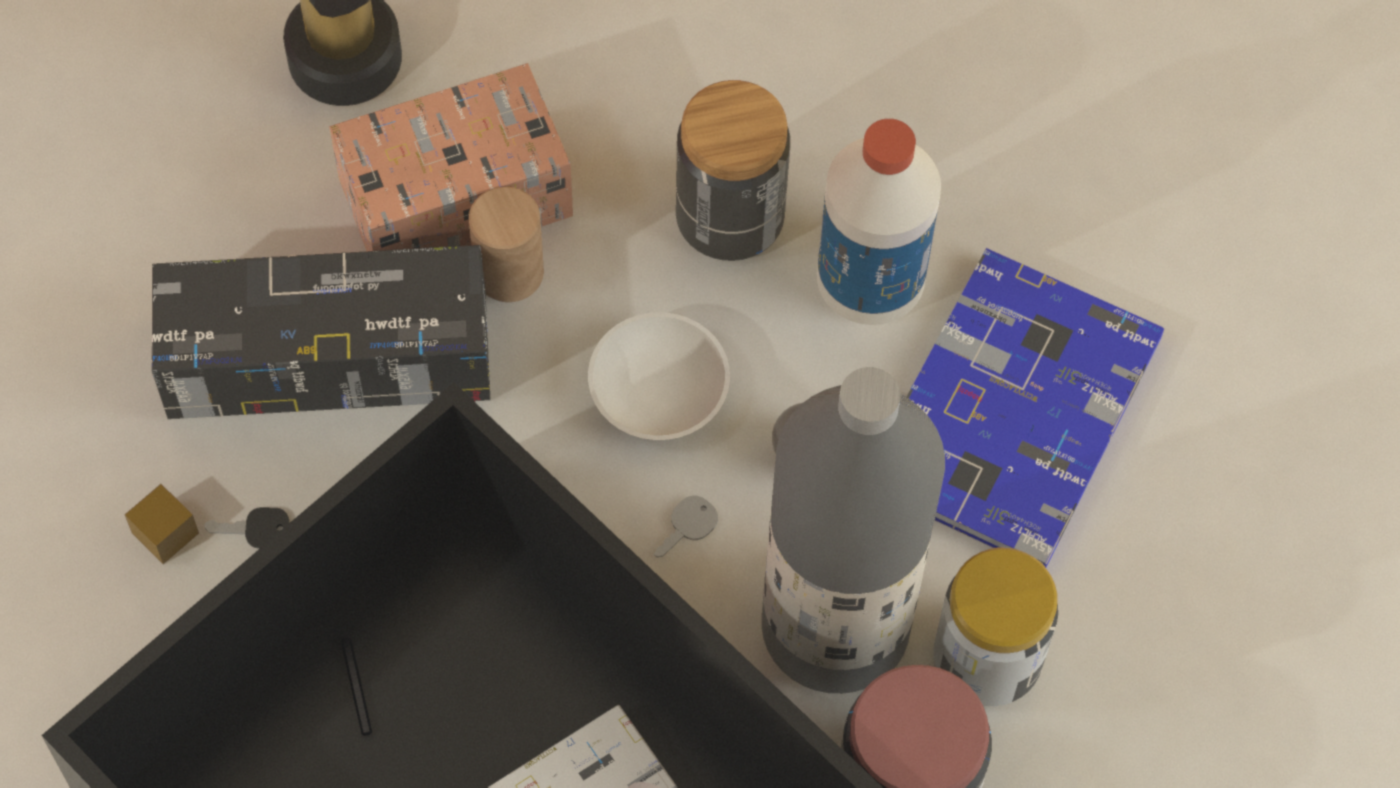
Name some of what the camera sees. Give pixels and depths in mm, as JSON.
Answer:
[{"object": "book", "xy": [1027, 401], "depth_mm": 1836}, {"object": "block", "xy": [162, 523], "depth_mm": 1777}]

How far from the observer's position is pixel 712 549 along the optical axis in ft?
5.923

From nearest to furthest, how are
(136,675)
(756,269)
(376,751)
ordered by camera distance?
(136,675) < (376,751) < (756,269)

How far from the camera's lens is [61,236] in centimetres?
189.0

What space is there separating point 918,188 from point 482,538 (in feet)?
1.084

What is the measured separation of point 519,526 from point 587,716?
0.119 meters

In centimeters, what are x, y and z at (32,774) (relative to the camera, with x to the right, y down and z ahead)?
(-38.2, 21.8, 173.9)

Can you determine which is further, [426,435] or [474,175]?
[474,175]

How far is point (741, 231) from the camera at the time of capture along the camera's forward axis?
72.83 inches

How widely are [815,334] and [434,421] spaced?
0.278 meters

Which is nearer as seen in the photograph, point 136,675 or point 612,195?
point 136,675

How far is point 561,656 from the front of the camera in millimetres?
1771

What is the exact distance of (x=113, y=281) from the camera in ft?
6.159

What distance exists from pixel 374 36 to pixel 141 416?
284 mm

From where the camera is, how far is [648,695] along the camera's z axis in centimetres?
176.2

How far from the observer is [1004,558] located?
1699mm

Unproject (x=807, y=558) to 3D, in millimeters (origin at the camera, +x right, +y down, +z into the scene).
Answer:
(57, 87, 1604)

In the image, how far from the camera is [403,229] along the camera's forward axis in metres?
1.836
